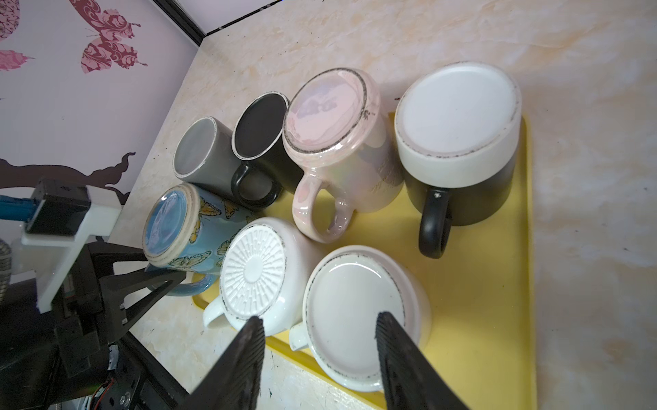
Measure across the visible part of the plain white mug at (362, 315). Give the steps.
Real span: about 8.1 cm
Edge pixels: (322, 369), (400, 265)
Span in the image = sqrt((400 - 322)^2 + (369 - 265)^2) = 130 px
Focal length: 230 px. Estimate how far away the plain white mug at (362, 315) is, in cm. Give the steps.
Depth = focal length * real span / span in the image = 230 * 8.1 / 130 = 14.3 cm
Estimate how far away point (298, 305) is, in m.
0.178
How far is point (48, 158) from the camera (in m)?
0.517
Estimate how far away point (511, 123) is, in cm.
12.3
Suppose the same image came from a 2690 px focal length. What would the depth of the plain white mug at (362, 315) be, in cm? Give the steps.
Depth = focal length * real span / span in the image = 2690 * 8.1 / 130 = 167.6 cm
